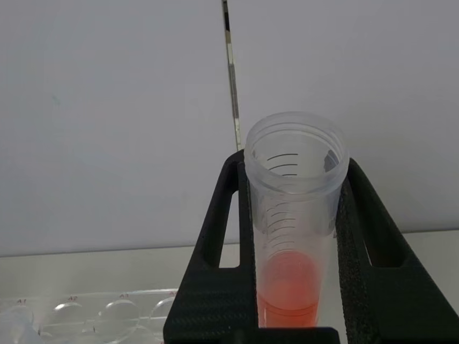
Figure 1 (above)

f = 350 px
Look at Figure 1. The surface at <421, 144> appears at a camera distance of 30.4 cm.
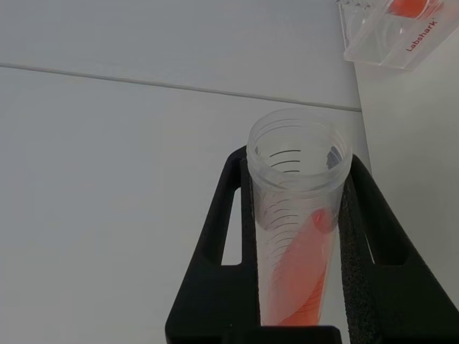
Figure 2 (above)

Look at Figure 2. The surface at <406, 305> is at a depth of 6.4 cm.
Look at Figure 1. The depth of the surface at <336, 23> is 24.1 cm.
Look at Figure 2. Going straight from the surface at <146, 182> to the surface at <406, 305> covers 31.0 cm.
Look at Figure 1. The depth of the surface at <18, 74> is 28.1 cm.
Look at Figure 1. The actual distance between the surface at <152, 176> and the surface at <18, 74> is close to 13.2 cm.
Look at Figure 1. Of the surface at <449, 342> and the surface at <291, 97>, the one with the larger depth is the surface at <291, 97>.
